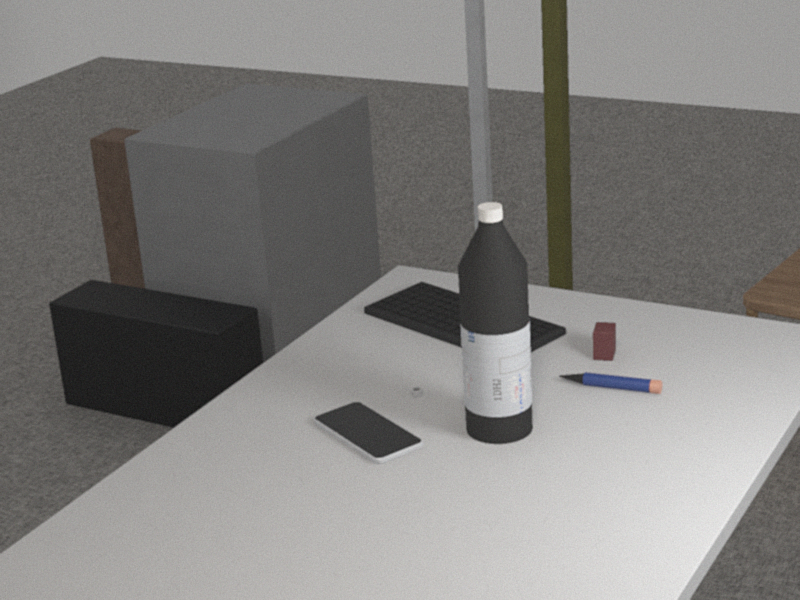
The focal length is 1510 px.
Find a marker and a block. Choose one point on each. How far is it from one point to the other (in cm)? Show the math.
Marker: pixel (616, 382), depth ≈ 207.2 cm
Block: pixel (604, 341), depth ≈ 215.5 cm
Offset in the image plane ≈ 5.4 cm
Depth offset = 215.5 - 207.2 = 8.3 cm
Straight-line distance = sqrt(offset in the image plane^2 + depth offset^2) = sqrt(5.4^2 + 8.3^2) = 9.9 cm
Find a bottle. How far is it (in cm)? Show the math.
Location: (495, 333)
Edge pixels: (490, 202), (498, 443)
Apparent span = sqrt((498 - 490)^2 + (443 - 202)^2) = 241 px
Physical span ≈ 31.7 cm
Depth = focal length * physical span / apparent span = 1510 * 31.7 / 241 = 198.6 cm
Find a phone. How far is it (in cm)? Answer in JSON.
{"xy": [368, 432], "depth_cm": 199.6}
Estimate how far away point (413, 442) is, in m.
1.963
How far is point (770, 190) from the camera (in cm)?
555.6
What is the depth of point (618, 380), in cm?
207.2
